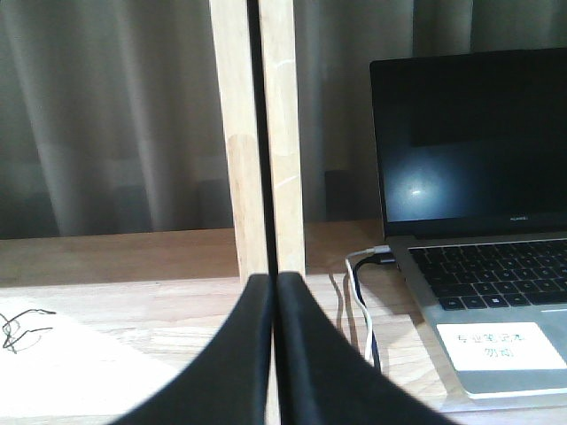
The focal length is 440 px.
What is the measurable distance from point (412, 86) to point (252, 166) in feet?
1.28

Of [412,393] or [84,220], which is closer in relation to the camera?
[412,393]

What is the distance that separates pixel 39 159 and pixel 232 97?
23.48 inches

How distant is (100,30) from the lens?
0.58 meters

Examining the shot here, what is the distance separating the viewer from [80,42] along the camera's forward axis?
0.59 meters

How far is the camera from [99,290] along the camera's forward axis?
475 mm

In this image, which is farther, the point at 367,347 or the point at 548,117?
the point at 548,117

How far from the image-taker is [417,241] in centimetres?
49.5

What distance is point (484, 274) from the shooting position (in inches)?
16.83

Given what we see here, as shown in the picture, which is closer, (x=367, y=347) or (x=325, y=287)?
(x=367, y=347)

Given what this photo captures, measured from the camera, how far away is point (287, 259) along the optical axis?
0.20 meters

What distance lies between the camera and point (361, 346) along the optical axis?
364 mm

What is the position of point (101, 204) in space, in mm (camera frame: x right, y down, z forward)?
(-261, 19, 680)

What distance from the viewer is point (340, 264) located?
48.6 cm

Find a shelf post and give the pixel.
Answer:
(283, 133)

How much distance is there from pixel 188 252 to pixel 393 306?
25.7 cm

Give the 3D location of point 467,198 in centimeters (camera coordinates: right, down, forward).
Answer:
(23.1, 0.7, 51.0)

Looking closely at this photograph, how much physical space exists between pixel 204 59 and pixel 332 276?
1.106 feet
